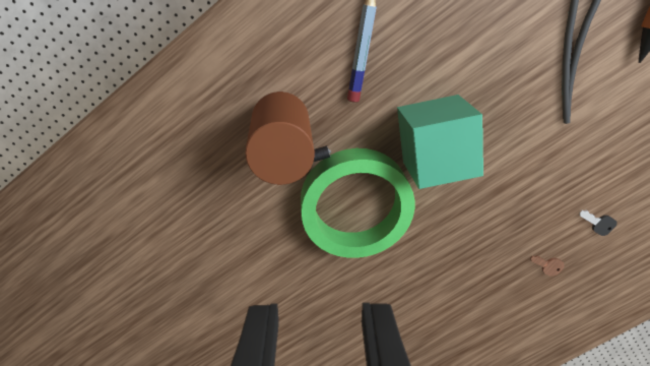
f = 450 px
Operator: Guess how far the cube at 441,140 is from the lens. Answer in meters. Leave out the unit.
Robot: 0.333
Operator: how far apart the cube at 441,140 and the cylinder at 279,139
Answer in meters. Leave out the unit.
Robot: 0.122
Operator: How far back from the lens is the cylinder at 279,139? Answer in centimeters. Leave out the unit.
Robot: 30.0
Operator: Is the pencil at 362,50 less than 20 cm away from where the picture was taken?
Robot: No
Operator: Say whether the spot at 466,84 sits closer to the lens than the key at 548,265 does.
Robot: Yes
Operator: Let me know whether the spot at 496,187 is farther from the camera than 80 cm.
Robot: No
